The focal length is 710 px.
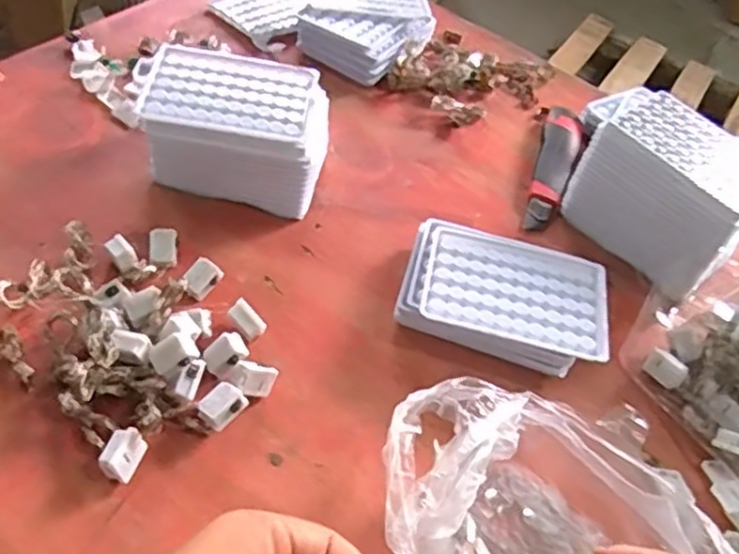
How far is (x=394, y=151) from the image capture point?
2.167 feet

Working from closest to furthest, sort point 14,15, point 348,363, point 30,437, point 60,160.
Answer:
point 30,437
point 348,363
point 60,160
point 14,15

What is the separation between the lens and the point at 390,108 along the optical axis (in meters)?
0.701

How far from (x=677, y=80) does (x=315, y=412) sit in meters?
1.588

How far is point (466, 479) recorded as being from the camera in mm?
391

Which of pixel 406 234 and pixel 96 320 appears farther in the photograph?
pixel 406 234

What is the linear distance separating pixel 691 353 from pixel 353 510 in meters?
0.288

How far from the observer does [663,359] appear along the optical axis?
531 mm

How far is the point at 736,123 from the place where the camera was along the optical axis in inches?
63.83

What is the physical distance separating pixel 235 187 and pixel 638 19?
1.942m

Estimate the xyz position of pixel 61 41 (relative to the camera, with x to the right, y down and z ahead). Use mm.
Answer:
(-291, -222, 652)

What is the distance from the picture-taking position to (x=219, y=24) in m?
0.738

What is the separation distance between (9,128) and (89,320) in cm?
23.8

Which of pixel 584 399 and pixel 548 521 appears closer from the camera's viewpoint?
pixel 548 521

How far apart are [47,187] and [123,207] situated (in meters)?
0.060

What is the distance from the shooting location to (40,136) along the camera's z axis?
56.7 cm

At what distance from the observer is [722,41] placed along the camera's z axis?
2088 mm

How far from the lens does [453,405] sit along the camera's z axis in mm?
427

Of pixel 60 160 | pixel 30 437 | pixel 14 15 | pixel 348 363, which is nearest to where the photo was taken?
pixel 30 437

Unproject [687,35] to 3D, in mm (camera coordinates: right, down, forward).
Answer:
(917, -698, 2096)

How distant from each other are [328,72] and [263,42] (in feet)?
0.252

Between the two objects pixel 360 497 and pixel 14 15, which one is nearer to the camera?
pixel 360 497

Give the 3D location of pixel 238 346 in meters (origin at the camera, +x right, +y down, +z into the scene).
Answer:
(-0.085, 0.045, 0.455)
